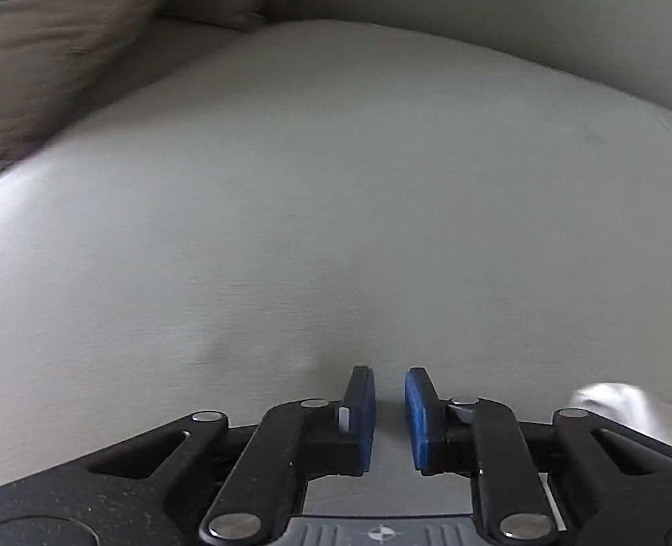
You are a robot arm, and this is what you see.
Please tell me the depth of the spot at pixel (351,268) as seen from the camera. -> about 18.7 centimeters
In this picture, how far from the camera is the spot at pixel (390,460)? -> about 13.8 centimeters
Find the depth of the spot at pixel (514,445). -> about 8.4 centimeters
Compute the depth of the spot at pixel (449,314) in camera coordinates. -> about 17.0 centimeters
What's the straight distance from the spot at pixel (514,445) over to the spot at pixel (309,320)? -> about 9.6 centimeters
